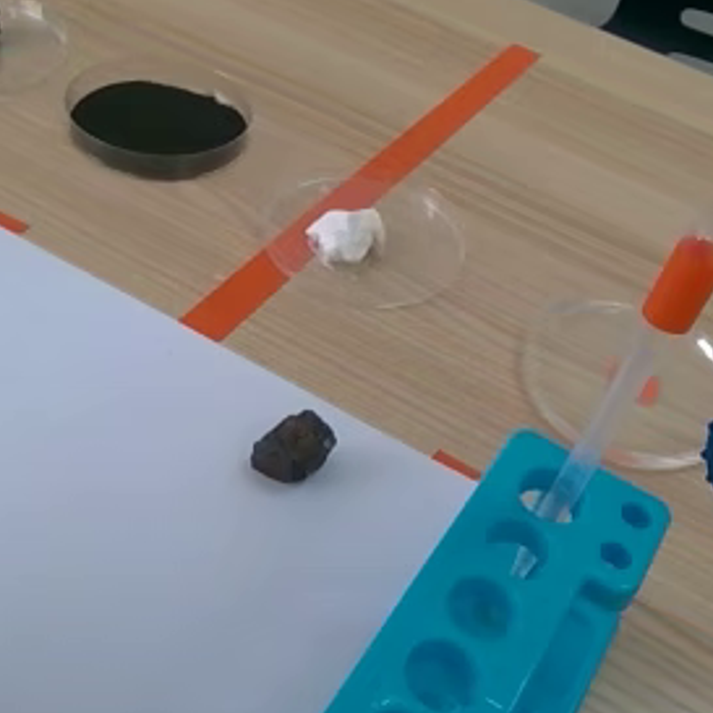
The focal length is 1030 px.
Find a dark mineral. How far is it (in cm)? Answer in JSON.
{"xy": [291, 450], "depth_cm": 35.2}
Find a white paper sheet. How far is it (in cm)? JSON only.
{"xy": [100, 630], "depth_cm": 31.2}
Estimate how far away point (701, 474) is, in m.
0.401
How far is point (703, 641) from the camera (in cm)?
34.8
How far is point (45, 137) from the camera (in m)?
0.479
